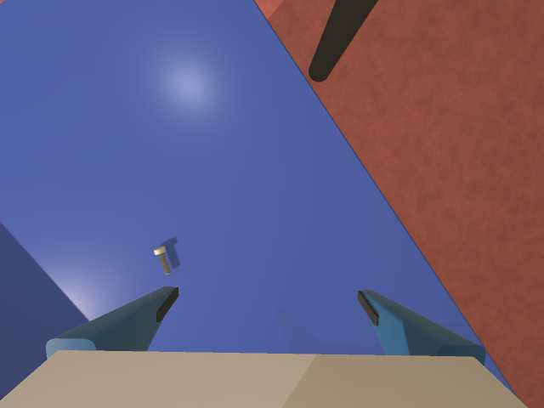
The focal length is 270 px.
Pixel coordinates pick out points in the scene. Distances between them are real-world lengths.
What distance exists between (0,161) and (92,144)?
3.77 inches

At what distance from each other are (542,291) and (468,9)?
134.1 centimetres

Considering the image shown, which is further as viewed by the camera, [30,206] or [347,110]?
[347,110]

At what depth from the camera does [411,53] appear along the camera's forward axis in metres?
1.135

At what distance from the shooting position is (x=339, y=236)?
0.284 m

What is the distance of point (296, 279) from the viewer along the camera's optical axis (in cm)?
29.1

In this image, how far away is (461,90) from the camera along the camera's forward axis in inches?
45.60

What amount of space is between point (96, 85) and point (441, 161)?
4.367 feet

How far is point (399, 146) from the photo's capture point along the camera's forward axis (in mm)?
1194

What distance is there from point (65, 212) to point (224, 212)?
0.167 meters

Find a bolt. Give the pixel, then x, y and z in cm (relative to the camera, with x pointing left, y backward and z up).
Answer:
[162, 258], at (11.4, -27.8, -5.7)

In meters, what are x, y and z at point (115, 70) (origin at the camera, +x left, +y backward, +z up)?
(0.151, -0.258, 0.129)

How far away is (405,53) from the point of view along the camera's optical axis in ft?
3.724

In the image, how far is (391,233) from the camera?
0.929 ft

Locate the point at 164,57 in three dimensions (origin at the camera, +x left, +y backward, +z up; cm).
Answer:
(10.3, -25.6, 14.0)

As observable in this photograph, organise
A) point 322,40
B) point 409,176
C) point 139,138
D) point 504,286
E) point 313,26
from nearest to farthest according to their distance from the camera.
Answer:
point 139,138 < point 322,40 < point 313,26 < point 409,176 < point 504,286

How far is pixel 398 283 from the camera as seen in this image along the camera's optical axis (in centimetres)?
29.2

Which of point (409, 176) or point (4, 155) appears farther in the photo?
point (409, 176)
